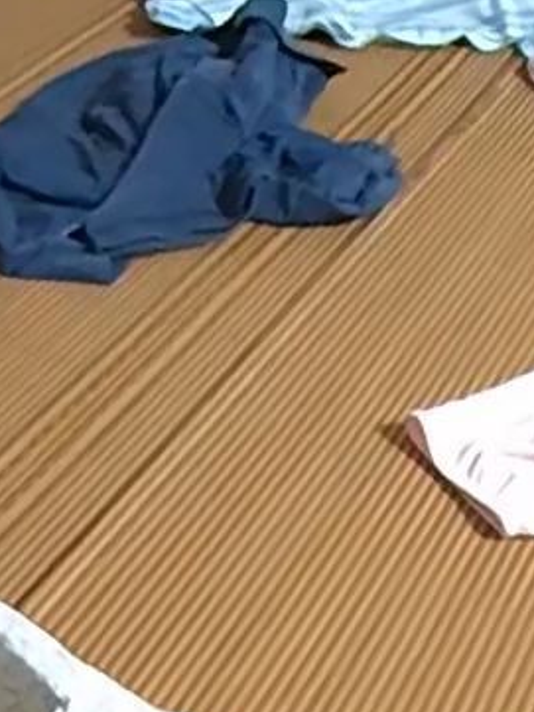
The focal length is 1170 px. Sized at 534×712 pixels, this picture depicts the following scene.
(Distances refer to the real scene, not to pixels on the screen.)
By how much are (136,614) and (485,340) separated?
307mm

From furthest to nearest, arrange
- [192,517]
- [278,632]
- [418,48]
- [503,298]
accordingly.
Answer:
1. [418,48]
2. [503,298]
3. [192,517]
4. [278,632]

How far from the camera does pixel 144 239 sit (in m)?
0.845

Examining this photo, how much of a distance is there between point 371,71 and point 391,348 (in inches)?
15.74

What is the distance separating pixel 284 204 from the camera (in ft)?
2.814

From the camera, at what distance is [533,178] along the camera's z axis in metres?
0.923

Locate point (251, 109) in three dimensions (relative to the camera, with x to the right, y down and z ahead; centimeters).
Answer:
(-1.2, -18.8, 90.1)

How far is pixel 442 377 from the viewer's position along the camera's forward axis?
0.733m

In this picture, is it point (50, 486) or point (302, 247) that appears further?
point (302, 247)

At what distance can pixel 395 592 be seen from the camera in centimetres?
59.8

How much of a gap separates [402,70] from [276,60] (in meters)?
0.168

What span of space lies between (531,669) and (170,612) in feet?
0.590

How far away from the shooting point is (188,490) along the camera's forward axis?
0.658m

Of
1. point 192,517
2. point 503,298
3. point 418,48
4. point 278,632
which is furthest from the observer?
point 418,48

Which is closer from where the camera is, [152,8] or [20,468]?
[20,468]

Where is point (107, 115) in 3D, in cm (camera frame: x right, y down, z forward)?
(-12.5, -18.8, 92.1)

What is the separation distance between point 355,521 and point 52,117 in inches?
18.34

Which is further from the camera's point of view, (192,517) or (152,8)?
(152,8)

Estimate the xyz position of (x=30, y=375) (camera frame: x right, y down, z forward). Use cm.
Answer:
(-14.9, 1.3, 73.5)

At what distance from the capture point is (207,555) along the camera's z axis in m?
0.620

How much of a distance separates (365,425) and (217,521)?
0.369 ft

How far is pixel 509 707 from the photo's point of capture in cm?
53.8

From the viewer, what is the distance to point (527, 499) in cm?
63.2
